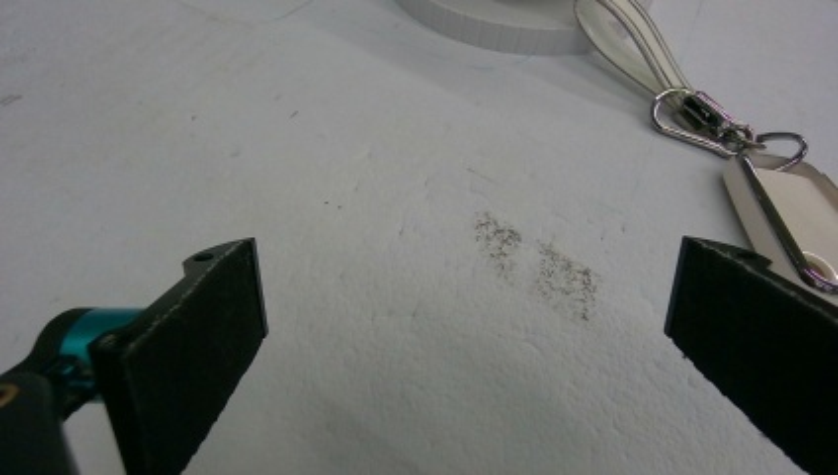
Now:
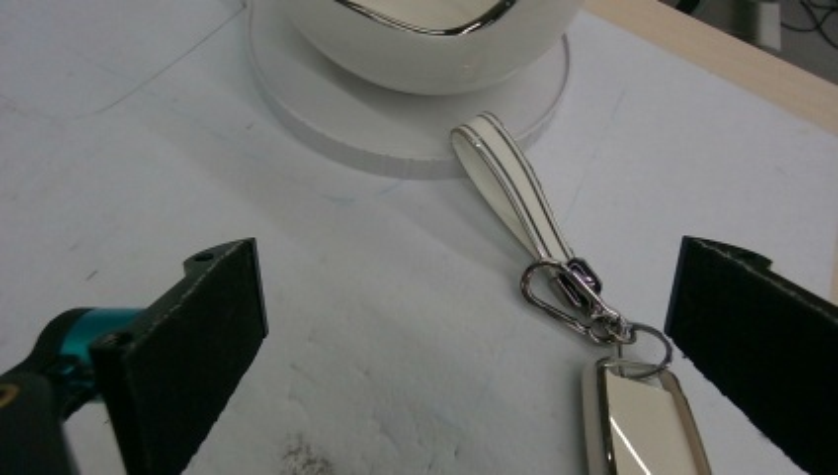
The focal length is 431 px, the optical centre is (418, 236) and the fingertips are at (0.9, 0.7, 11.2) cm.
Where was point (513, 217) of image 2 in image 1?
[634, 65]
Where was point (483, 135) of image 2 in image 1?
out of view
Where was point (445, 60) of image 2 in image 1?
out of view
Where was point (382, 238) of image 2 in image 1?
[523, 91]
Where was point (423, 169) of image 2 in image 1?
[549, 39]
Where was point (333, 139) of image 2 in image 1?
[473, 20]
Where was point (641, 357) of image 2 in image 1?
[776, 154]
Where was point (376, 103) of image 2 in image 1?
out of view
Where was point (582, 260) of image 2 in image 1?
[701, 91]
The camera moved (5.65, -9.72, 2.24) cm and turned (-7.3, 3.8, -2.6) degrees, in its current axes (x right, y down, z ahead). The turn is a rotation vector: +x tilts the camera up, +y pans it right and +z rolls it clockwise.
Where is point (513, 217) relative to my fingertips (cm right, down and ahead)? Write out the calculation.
In image 1: (634, 65)
Lens distortion: small
Corrected for the turn = (634, 65) rotated by (7.3, -3.8, 2.6) degrees = (620, 14)
Parallax in y = 14 − 217 = -203 px
Pixels from centre = 14 − 236 = -222 px
Depth = (focal length × move down − pixels from centre × move ahead) / parallax = (431 × (-9.72) − (-222) × 2.24) / (-203) = (-4189.32 − (-497.28)) / (-203) = -3692.04 / (-203) = 18.2 cm
Right of the camera = (x − centre x) × depth / focal length = (513 − 418) × 18.2 / 431 = 4.0 cm
Down from the camera = (y − centre y) × depth / focal length = (217 − 236) × 18.2 / 431 = -0.8 cm
Offset = (right, down, depth) − fingertips = (4.0, -0.8, 18.2) − (0.9, 0.7, 11.2) = (3.1, -1.5, 7.0) cm
Would closing now pinch that exact spot? no
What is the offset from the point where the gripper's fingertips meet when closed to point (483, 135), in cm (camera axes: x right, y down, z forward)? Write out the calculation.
In image 1: out of view, so can't triangulate
Depth by eye ≈ 17.0 cm
Right of the camera = (x − centre x) × depth / focal length = (483 − 418) × 17.0 / 431 = 2.6 cm
Down from the camera = (y − centre y) × depth / focal length = (135 − 236) × 17.0 / 431 = -4.0 cm
Offset = (right, down, depth) − fingertips = (2.6, -4.0, 17.0) − (0.9, 0.7, 11.2) = (1.7, -4.7, 5.8) cm
Would closing now pinch that exact spot? no
